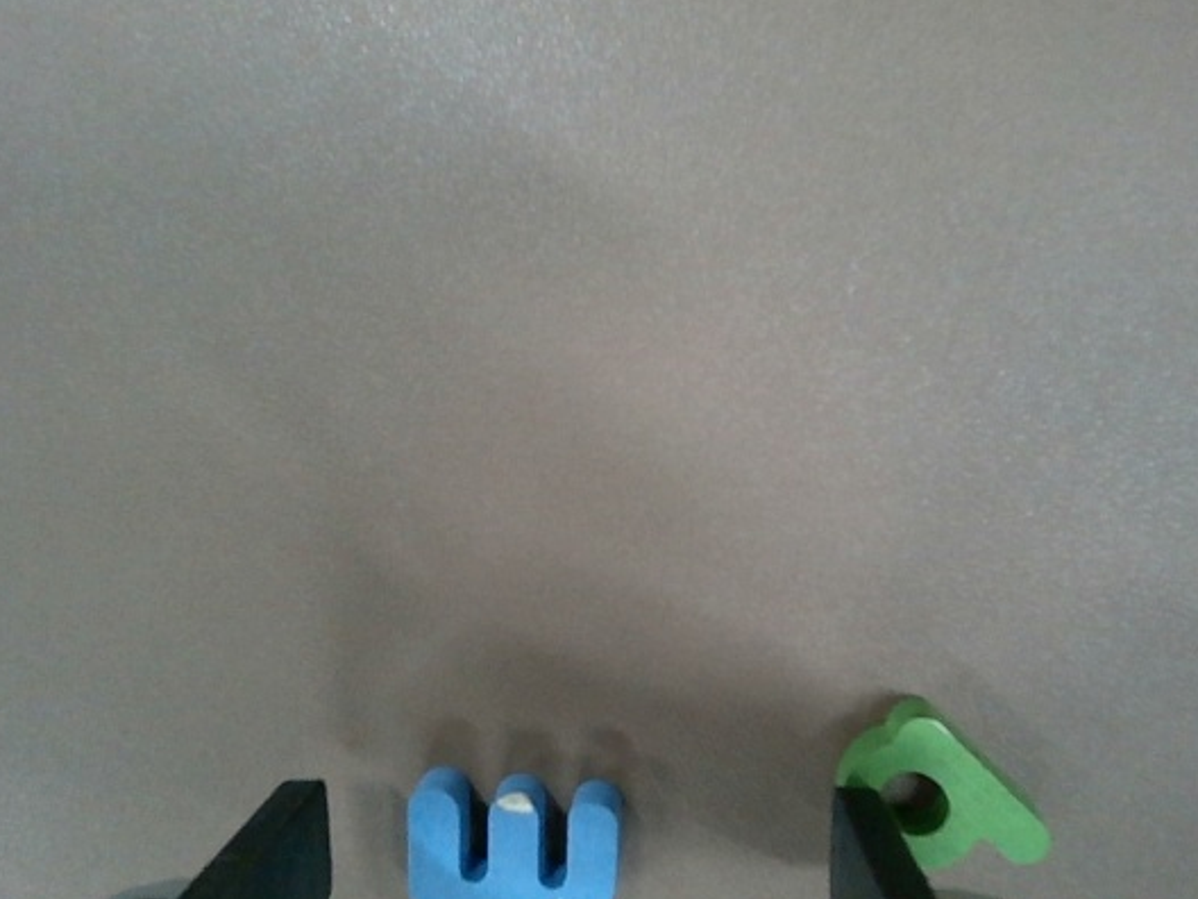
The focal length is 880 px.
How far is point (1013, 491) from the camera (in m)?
0.140
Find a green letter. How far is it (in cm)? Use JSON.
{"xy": [942, 784], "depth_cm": 14.1}
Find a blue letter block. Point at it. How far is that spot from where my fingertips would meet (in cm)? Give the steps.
Where the fingertips would meet: pixel (578, 837), depth ≈ 16.4 cm
Blue letter block: pixel (513, 843), depth ≈ 14.8 cm
Ahead = object depth − fingertip depth = 14.8 − 16.4 = -1.6 cm
Right of the fingertips ≈ -1.0 cm
Down from the fingertips ≈ -0.5 cm
Total distance = √(ahead² + right² + down²) = √((-1.6)² + (-1.0)² + (-0.5)²) = 2.0 cm
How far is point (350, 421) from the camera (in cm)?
14.5
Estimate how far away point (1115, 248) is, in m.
0.132
